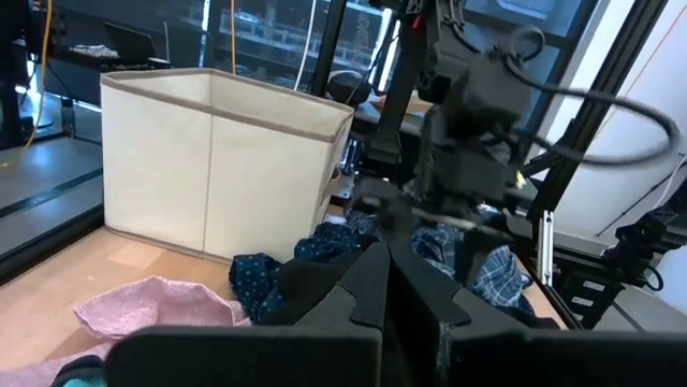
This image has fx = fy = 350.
Is point (2, 284) or is point (384, 111) the farther one from the camera?
=> point (384, 111)
If I'm looking through this camera, how far away is point (427, 266)?
=> 3.3 inches
Is point (534, 213) nearer the camera than point (292, 60) is? (yes/no)
=> yes
Along the viewing direction, how far away is point (111, 254)?
=> 17.6 inches
camera to point (140, 168) distance pls
=> 17.4 inches
how far apart point (111, 254) and point (292, 60)
=> 120.6 inches
distance from point (140, 168) to point (534, 213)?
=> 29.7 inches
Find the real distance, not the image one, between point (427, 266) and point (384, 111).
=> 23.9 inches
